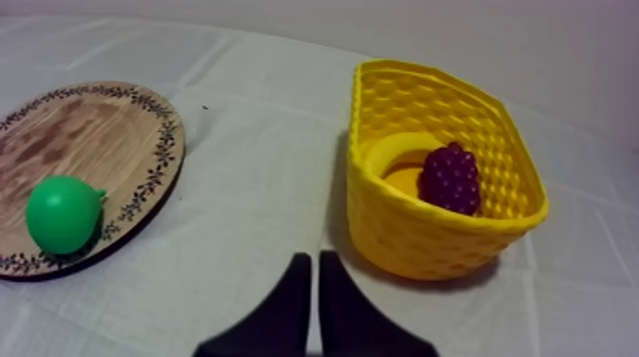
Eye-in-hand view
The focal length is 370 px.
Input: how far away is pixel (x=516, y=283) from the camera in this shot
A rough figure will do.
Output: About 0.32 m.
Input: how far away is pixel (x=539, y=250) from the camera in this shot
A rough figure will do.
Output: About 0.36 m.
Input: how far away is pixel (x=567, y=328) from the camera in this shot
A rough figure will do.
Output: About 0.29 m.
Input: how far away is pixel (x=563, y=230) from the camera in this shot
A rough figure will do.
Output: About 0.39 m.
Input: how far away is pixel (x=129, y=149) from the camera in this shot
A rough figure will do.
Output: About 0.35 m.
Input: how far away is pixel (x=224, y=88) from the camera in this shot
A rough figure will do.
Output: About 0.46 m.
